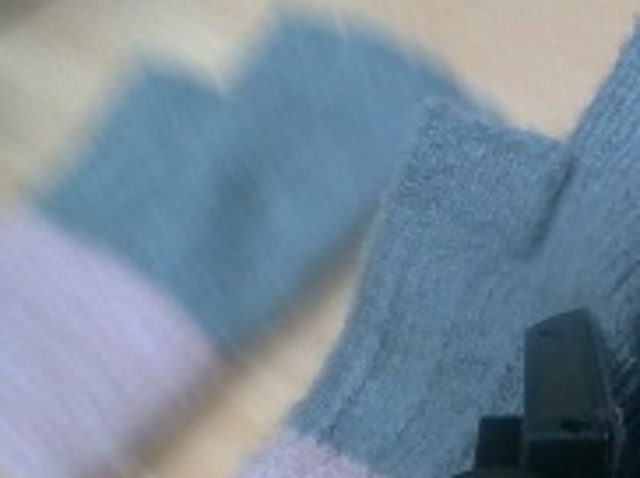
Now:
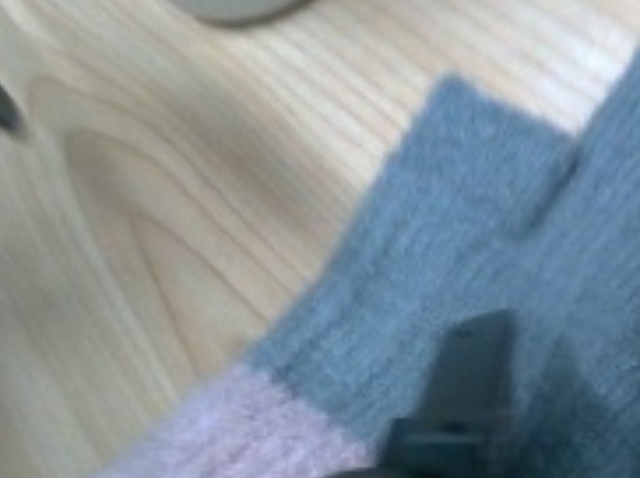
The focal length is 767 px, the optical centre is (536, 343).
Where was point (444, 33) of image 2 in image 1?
[98, 38]
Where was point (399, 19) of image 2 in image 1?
[64, 32]
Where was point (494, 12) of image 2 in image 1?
[133, 23]
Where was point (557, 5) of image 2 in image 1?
[176, 17]
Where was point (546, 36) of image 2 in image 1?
[168, 36]
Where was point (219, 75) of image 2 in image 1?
out of view
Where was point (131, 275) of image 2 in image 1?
out of view
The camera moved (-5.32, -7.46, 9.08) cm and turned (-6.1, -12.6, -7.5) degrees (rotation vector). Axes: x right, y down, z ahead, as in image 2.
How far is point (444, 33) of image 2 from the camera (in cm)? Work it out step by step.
Match in image 1: (98, 38)
Lens distortion: small
Without the rotation = (98, 38) rotated by (6.1, 12.6, 7.5) degrees = (329, -71)
Disparity in x = 329 - 444 = -115 px
Pixels from centre = 329 - 536 = -207 px
Depth = (focal length × move right - pixels from centre × move ahead) / disparity = (767 × (-5.32) - (-207) × 9.08) / (-115) = (-4080.44 - (-1879.56)) / (-115) = -2200.88 / (-115) = 19.1 cm
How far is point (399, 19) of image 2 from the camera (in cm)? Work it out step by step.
Match in image 1: (64, 32)
Lens distortion: small
Without the rotation = (64, 32) rotated by (6.1, 12.6, 7.5) degrees = (300, -78)
Disparity in x = 300 - 399 = -99 px
Pixels from centre = 300 - 536 = -236 px
Depth = (focal length × move right - pixels from centre × move ahead) / disparity = (767 × (-5.32) - (-236) × 9.08) / (-99) = (-4080.44 - (-2142.88)) / (-99) = -1937.56 / (-99) = 19.6 cm
